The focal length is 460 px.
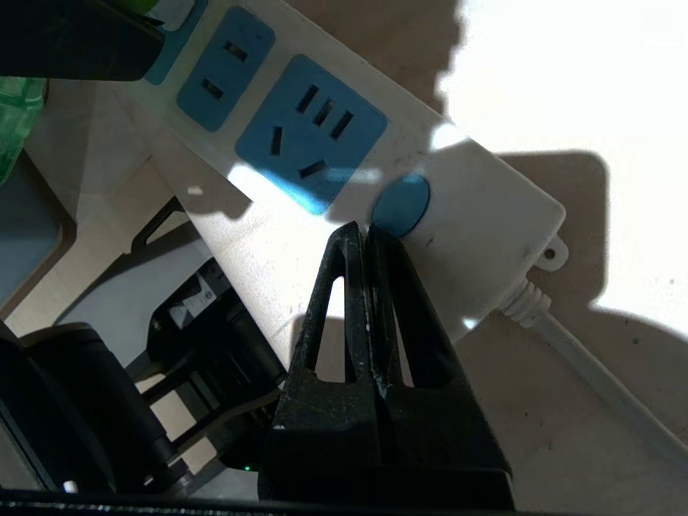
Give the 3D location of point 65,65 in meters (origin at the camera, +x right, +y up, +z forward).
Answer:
(-0.057, 0.040, 0.093)

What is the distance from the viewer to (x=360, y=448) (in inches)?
2.84

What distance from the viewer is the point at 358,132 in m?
0.13

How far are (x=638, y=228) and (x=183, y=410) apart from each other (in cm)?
79.9

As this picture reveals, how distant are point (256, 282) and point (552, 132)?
11.6 centimetres

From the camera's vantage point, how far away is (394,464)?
71 millimetres

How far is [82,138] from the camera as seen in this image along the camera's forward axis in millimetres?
1134

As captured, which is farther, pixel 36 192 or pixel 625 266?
pixel 36 192

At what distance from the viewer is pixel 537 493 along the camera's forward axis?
150 millimetres

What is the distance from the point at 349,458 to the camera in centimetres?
7.1

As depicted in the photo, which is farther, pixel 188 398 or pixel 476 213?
pixel 188 398

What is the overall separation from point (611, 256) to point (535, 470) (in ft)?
0.23

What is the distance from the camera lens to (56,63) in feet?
0.30

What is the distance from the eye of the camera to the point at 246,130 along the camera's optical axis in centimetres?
14.3

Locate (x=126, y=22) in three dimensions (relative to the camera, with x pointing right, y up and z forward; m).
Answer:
(-0.050, 0.054, 0.104)

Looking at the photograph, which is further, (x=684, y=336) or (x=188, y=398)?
(x=188, y=398)

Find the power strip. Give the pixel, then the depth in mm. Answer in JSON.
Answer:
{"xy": [481, 216], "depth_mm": 125}

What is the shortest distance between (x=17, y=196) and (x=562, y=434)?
4.222 ft
